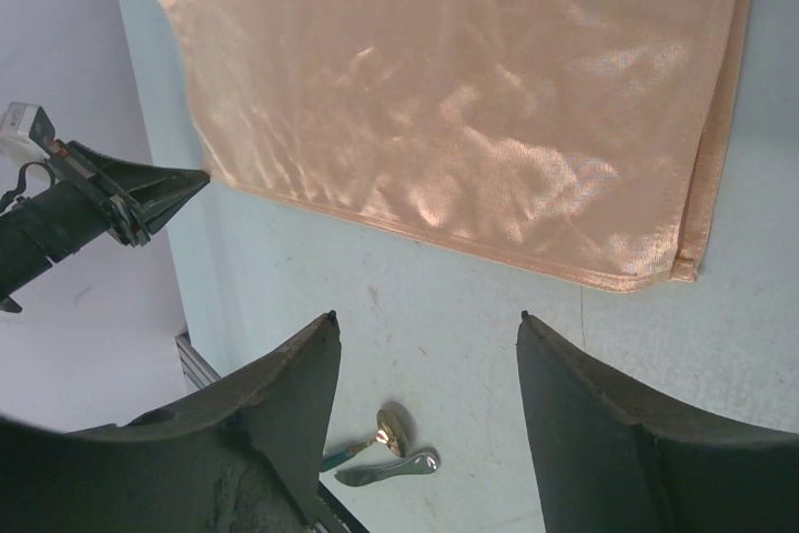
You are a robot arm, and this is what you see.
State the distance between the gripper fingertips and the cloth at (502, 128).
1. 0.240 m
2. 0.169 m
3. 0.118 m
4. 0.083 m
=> 3. 0.118 m
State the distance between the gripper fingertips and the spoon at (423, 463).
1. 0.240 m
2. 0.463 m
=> 1. 0.240 m
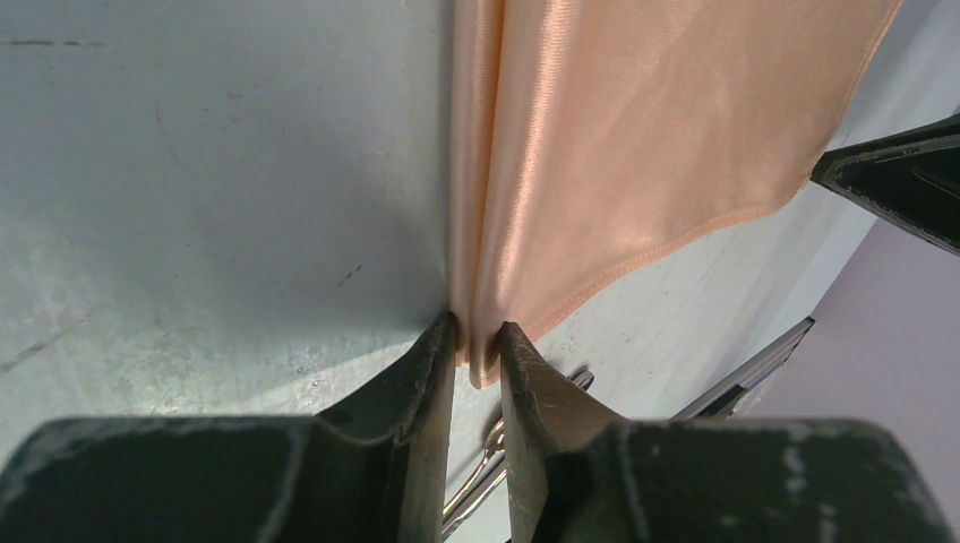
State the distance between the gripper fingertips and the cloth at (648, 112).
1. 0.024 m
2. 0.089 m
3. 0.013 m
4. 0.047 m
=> 2. 0.089 m
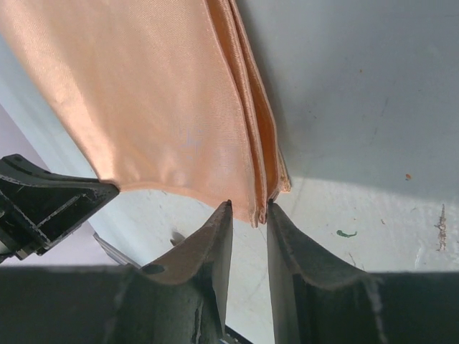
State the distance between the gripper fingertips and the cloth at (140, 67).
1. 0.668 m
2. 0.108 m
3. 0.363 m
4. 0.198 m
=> 2. 0.108 m
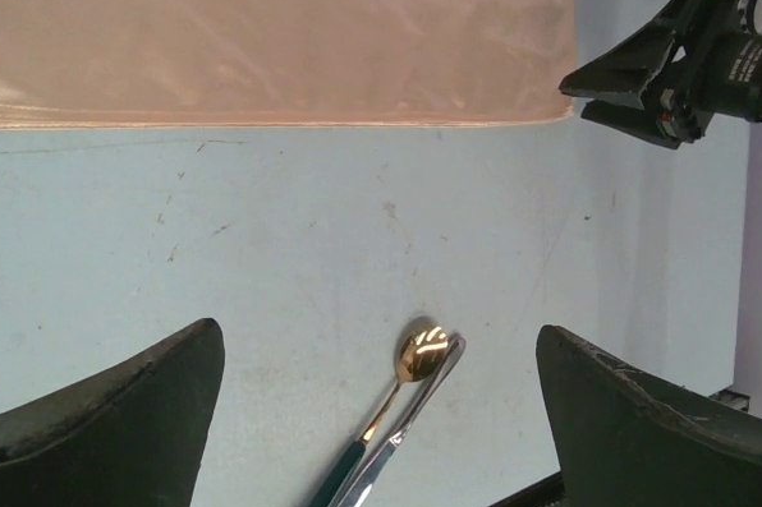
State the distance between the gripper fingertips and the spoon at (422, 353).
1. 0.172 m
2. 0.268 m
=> 2. 0.268 m
